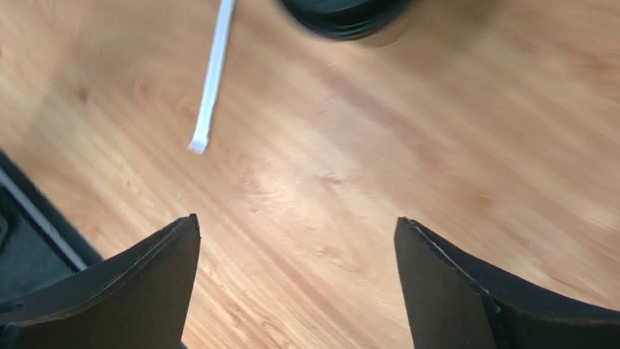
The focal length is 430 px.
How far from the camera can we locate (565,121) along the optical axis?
0.27 m

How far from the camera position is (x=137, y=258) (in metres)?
0.10

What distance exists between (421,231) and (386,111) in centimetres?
19.8

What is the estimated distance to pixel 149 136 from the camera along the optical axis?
1.271 feet

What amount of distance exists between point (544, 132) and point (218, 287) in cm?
27.7

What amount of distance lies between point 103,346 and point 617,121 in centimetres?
30.0

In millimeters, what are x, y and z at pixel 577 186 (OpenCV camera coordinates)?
(168, 7, 273)

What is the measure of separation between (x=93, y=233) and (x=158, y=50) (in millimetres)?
191

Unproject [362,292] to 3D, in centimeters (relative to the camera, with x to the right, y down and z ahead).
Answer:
(3.9, 8.9, 32.4)

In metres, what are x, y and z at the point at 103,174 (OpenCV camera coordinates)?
(-0.202, 0.000, 0.409)

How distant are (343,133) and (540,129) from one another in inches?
5.17

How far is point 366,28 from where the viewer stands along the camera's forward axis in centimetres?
22.4

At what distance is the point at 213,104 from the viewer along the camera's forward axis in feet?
1.18

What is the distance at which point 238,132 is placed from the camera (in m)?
0.36

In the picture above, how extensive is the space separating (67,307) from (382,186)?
0.26 m

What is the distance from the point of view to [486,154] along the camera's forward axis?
29.1 centimetres

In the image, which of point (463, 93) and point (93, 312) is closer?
point (93, 312)

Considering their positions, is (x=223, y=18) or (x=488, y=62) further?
(x=223, y=18)

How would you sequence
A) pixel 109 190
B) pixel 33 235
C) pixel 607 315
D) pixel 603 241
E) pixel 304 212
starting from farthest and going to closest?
1. pixel 33 235
2. pixel 109 190
3. pixel 304 212
4. pixel 603 241
5. pixel 607 315

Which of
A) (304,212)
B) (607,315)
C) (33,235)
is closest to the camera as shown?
(607,315)

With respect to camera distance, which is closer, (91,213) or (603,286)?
(603,286)

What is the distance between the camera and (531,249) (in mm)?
283

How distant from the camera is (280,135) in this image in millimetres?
342
